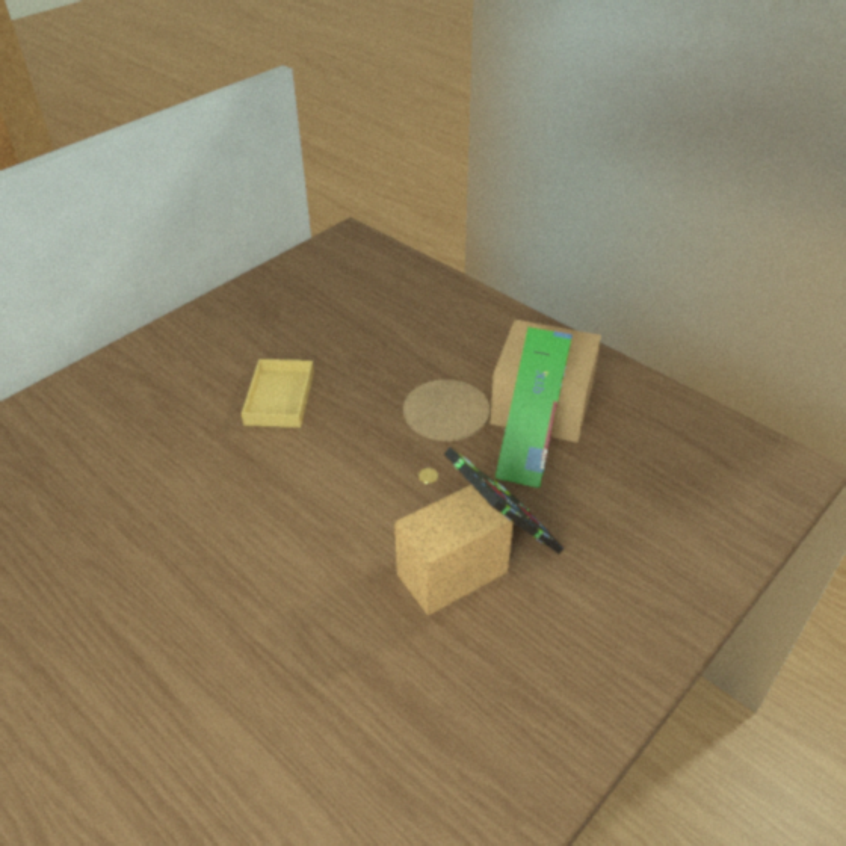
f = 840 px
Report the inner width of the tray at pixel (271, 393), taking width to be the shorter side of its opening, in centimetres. 6.0cm
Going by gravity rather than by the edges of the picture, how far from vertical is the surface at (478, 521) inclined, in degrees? 90 deg
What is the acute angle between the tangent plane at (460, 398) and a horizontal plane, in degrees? 0 deg
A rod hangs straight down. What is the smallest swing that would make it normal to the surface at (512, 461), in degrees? 44 deg
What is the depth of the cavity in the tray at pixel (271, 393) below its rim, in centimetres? 1.5cm
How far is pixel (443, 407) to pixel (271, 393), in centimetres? 20.2cm
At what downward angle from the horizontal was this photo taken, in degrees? 44 deg
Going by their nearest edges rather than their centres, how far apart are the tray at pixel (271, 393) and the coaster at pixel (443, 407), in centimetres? 11.3cm
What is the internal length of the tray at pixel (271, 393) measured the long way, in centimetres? 9.1cm
